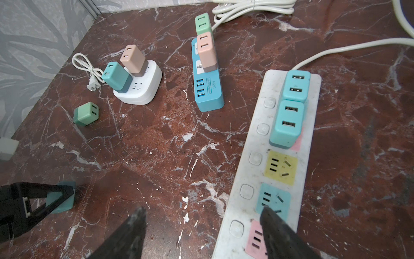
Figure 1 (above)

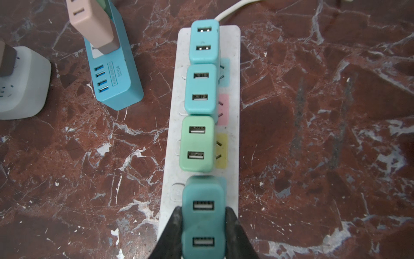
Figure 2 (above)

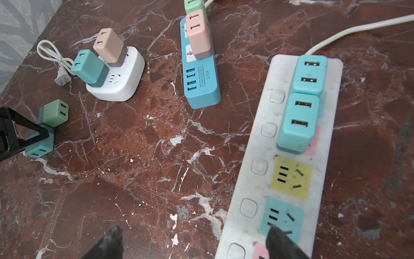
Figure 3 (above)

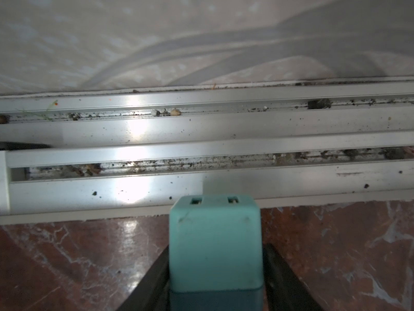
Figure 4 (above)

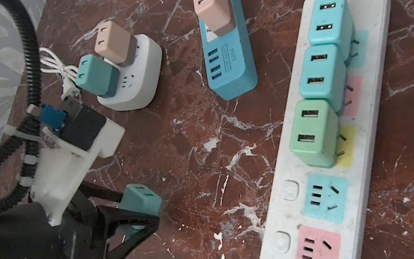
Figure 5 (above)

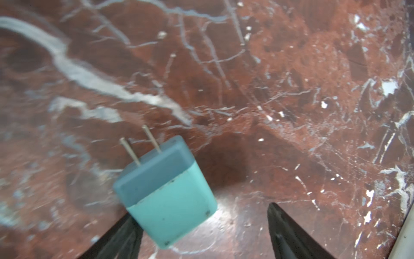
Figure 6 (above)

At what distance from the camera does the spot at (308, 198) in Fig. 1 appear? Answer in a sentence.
It's 0.192 m away.
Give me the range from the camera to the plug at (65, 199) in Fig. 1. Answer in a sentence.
I'd say 0.256 m.
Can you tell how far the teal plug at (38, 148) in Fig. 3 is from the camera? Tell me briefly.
Looks like 0.305 m.
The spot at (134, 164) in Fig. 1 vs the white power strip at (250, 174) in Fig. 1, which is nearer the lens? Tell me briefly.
The white power strip at (250, 174) in Fig. 1, it seems.
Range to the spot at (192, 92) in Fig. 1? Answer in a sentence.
That's 0.309 m.
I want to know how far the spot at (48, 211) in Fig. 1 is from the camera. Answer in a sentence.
The spot at (48, 211) in Fig. 1 sits about 0.227 m away.
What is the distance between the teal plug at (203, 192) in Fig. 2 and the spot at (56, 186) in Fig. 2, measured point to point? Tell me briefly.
Best guess: 0.234 m.
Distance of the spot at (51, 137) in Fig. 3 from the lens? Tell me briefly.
0.327 m.
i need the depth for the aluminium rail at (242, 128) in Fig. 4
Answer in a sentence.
It's 0.141 m away.
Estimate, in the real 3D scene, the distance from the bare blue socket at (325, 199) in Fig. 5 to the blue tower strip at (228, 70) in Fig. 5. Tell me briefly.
Around 0.170 m, point to point.
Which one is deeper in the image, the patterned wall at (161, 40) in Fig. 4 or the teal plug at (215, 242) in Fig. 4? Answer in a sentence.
The patterned wall sits farther back.
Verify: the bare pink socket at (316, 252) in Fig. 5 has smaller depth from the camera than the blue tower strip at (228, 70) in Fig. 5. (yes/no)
Yes.
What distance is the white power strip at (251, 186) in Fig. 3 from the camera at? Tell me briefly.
Close to 0.197 m.
